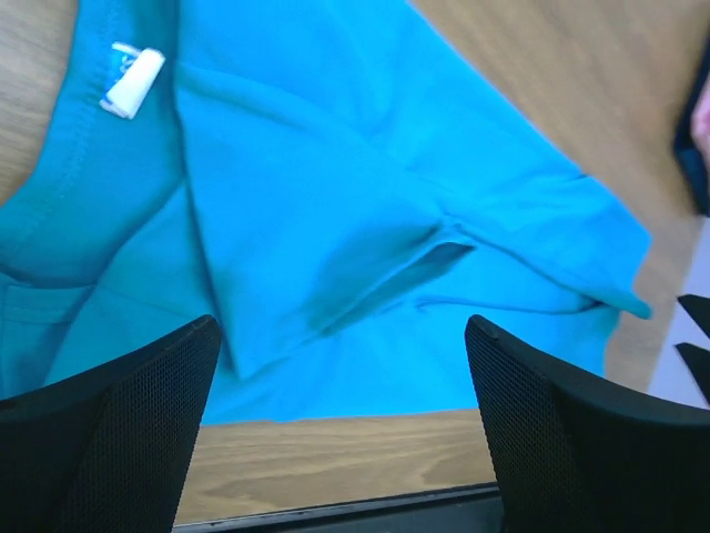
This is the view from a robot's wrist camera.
| closer: the spot at pixel (x=457, y=129) or the spot at pixel (x=361, y=193) | spot at pixel (x=361, y=193) |
| closer: the spot at pixel (x=423, y=462) or the spot at pixel (x=421, y=43) | spot at pixel (x=421, y=43) |
| closer: the spot at pixel (x=261, y=108) or the spot at pixel (x=392, y=394) | spot at pixel (x=261, y=108) |
| the spot at pixel (x=30, y=330) range from camera (centimeters) | 16.3 |
